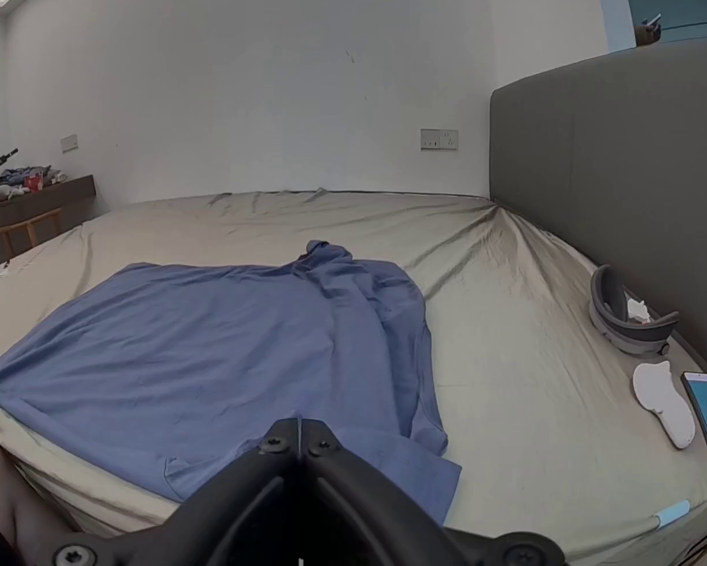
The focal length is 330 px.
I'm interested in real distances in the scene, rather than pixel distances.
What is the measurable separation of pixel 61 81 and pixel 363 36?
187.9 cm

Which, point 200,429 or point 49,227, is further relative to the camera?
point 49,227

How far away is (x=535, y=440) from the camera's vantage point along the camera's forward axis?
10.92 inches

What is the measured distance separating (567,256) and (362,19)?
4.201ft

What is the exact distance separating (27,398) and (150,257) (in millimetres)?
533

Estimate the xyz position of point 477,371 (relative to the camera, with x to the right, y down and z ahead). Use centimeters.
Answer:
(15.3, 10.6, 37.5)

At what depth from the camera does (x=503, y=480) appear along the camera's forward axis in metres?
0.241

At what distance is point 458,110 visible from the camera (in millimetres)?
1322

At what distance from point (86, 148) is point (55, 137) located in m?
0.348

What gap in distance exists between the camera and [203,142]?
143.7 cm

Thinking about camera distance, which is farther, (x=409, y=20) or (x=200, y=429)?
(x=409, y=20)

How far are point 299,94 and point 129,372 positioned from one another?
1398mm

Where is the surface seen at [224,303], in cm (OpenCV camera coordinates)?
(-21.8, 3.5, 52.3)

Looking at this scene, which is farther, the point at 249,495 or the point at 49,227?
the point at 49,227

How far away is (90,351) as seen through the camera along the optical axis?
0.373 metres

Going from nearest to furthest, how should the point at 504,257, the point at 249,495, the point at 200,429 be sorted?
the point at 249,495 → the point at 200,429 → the point at 504,257

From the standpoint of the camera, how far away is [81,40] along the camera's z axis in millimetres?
1118

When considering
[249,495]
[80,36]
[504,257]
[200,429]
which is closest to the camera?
[249,495]

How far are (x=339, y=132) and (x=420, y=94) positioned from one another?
0.415 meters

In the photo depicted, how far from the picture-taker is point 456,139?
1378 mm

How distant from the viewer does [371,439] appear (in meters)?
0.255

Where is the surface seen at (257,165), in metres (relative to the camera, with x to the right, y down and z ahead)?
(-0.456, -0.580, 1.481)

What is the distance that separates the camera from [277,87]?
131.9 cm
